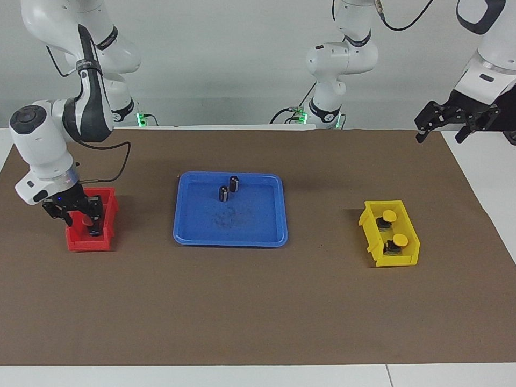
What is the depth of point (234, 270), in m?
0.920
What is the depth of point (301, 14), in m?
1.529
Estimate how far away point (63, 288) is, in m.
0.882
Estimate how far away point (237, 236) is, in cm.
98.0
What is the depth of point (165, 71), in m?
1.748
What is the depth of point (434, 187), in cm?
110.6
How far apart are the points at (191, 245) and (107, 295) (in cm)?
26.0
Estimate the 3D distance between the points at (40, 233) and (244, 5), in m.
1.267
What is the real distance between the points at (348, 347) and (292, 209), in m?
0.411
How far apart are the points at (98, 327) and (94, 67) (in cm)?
62.0
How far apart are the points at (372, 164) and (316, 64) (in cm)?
39.6
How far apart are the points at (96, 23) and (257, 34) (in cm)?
87.0
